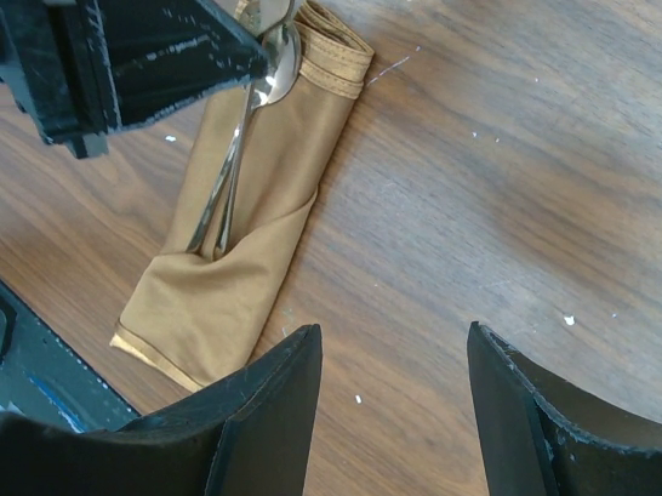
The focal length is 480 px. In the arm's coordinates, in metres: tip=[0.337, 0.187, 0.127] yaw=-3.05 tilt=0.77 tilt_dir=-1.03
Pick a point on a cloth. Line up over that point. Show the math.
Cloth: pixel (195, 314)
Where the gripper would land: (480, 270)
Offset right in the picture ≈ -0.205 m
Offset up in the picture ≈ -0.046 m
Picture right, in the arm's axes = (cos(yaw), sin(yaw)) = (cos(-3.05), sin(-3.05)) = (-0.996, -0.091)
Picture up, in the arm's axes = (-sin(yaw), cos(yaw)) = (0.091, -0.996)
Move = offset right × picture right + offset up × picture up = -0.205 × (-0.996, -0.091) + (-0.046) × (0.091, -0.996) = (0.200, 0.064) m
Goal = tip + move = (0.337, 0.187) + (0.200, 0.064) = (0.537, 0.251) m
Distance to move = √(0.200² + 0.064²) = 0.210 m
Lined up before moving (within 0.02 m)? 0.210 ≥ 0.02, so no
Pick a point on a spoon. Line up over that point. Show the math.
Spoon: pixel (281, 41)
Where the gripper would land: (480, 270)
Offset right in the picture ≈ -0.092 m
Offset up in the picture ≈ 0.115 m
Picture right, in the arm's axes = (cos(yaw), sin(yaw)) = (cos(-3.05), sin(-3.05)) = (-0.996, -0.091)
Picture up, in the arm's axes = (-sin(yaw), cos(yaw)) = (0.091, -0.996)
Move = offset right × picture right + offset up × picture up = -0.092 × (-0.996, -0.091) + 0.115 × (0.091, -0.996) = (0.102, -0.106) m
Goal = tip + move = (0.337, 0.187) + (0.102, -0.106) = (0.439, 0.081) m
Distance to move = √(0.102² + (-0.106)²) = 0.147 m
Lined up before moving (within 0.02 m)? 0.147 ≥ 0.02, so no
